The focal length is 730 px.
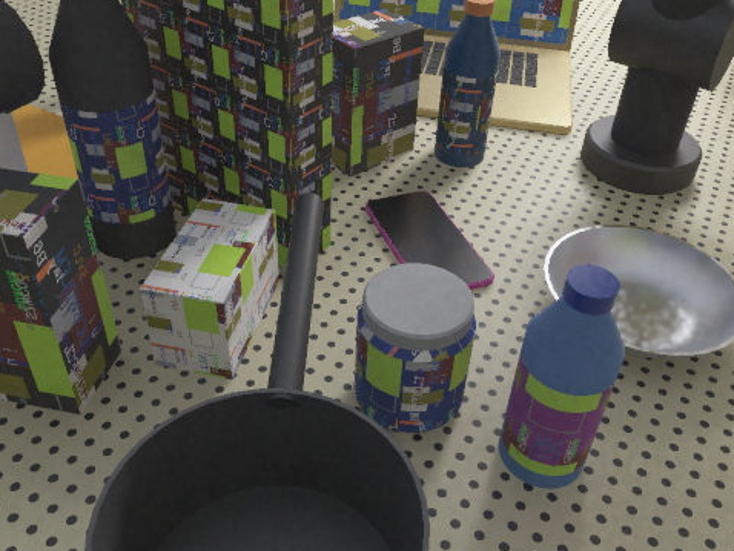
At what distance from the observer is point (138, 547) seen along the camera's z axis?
428 millimetres

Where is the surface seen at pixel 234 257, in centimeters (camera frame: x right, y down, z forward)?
(-10.1, -1.4, 54.8)

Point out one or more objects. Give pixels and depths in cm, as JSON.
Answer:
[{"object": "jar", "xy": [413, 347], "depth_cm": 47.2}, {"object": "bottle", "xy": [562, 381], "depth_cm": 43.3}, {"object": "box", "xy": [232, 42], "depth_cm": 55.4}]

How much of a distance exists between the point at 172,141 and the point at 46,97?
1.089 ft

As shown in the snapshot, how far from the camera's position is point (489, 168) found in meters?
0.81

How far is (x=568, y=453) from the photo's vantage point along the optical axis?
475 millimetres

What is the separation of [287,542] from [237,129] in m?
0.33

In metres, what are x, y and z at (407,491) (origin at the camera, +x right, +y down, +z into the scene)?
(0.022, 0.119, 0.404)

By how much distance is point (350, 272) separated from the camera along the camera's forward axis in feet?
2.18

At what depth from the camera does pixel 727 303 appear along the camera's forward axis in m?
0.62

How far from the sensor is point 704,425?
54.6cm

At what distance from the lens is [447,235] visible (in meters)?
0.70

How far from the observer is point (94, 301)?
1.713 ft

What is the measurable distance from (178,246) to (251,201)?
10.8cm
